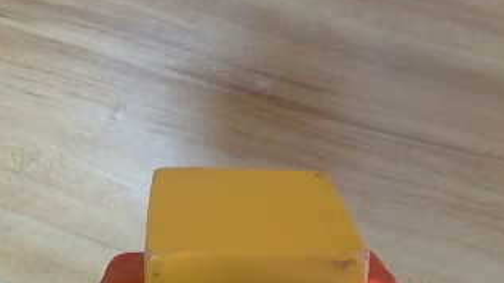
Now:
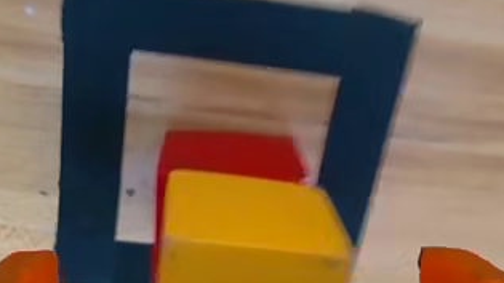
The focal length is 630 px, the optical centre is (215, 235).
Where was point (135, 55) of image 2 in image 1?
out of view
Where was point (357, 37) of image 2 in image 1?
out of view
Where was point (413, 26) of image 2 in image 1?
out of view
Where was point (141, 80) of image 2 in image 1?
out of view
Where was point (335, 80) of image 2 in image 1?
out of view
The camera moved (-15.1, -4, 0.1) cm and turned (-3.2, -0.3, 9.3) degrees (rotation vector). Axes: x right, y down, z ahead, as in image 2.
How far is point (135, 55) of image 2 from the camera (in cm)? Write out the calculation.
Match in image 1: out of view, so can't triangulate
Estimated depth ~ 18.5 cm
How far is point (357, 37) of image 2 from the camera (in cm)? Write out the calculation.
Match in image 1: out of view, so can't triangulate
Estimated depth ~ 18.3 cm
